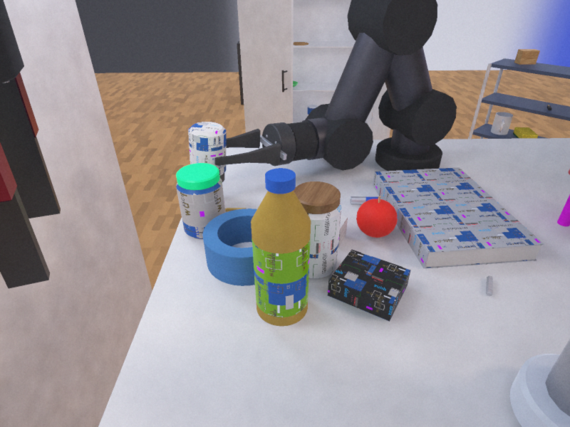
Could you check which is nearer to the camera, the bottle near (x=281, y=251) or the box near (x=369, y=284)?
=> The bottle
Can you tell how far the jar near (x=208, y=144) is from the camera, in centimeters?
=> 59.8 centimeters
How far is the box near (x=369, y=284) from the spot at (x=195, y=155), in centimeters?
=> 34.1 centimeters
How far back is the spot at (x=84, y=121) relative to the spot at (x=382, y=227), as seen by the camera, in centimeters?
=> 24.4 centimeters
